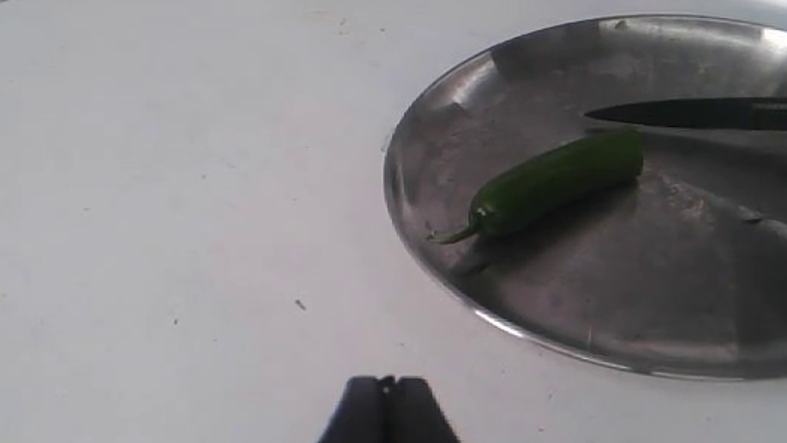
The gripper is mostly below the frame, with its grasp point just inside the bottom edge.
### Do you know how far the fingertips are from the plate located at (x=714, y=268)? I need it in m. Answer in JSON.
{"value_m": 0.234}

